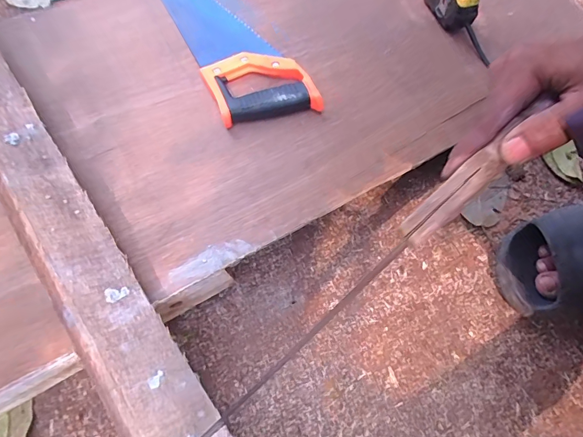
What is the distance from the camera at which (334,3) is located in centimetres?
56.9

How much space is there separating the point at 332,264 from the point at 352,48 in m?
0.295

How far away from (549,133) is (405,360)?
29.6 cm

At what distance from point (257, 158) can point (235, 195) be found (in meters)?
0.053

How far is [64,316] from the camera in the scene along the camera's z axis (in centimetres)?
35.4

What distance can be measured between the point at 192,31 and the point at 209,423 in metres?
0.487

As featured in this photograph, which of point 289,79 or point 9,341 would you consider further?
point 289,79

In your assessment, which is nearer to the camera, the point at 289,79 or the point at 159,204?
the point at 159,204

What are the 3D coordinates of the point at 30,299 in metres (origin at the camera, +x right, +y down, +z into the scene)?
(-0.257, 0.079, 0.413)

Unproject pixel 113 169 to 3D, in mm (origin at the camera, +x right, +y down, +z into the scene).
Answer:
(-204, -58, 465)

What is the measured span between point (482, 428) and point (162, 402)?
0.311 meters

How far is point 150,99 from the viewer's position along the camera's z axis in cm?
50.4

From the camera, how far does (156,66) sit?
0.525 metres

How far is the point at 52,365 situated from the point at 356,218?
0.355 metres

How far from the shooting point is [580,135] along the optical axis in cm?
20.6

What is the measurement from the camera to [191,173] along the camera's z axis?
0.458 m

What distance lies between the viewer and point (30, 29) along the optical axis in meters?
0.560

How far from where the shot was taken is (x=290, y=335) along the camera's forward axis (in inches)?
17.60

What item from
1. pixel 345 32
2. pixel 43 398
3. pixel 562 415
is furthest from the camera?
pixel 345 32

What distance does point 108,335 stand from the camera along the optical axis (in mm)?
338

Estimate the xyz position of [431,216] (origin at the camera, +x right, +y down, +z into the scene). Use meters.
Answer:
(0.088, -0.001, 0.239)

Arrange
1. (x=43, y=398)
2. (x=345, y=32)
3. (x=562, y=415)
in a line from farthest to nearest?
(x=345, y=32), (x=43, y=398), (x=562, y=415)

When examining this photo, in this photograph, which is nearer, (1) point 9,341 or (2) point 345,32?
(1) point 9,341
